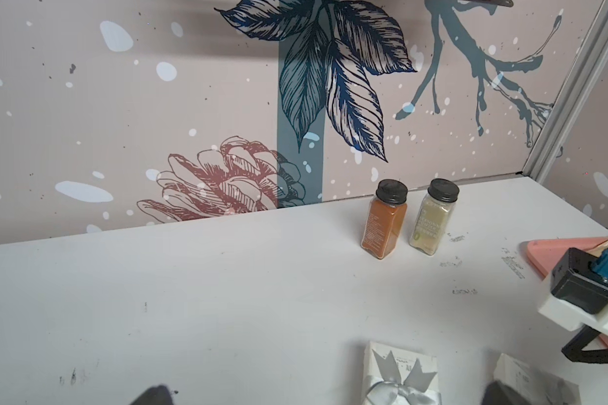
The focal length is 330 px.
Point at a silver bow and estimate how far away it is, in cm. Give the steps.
Pixel: (389, 388)
Edges: (369, 379), (438, 393)
Size in the image = sqrt((438 - 369)^2 + (393 - 379)^2) = 70 px
Real size: about 6.6 cm
Distance from the camera = focal length * real size / size in the image = 330 * 6.6 / 70 = 31.1 cm
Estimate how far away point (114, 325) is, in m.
0.36
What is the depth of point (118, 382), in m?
0.32
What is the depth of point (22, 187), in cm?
43.2
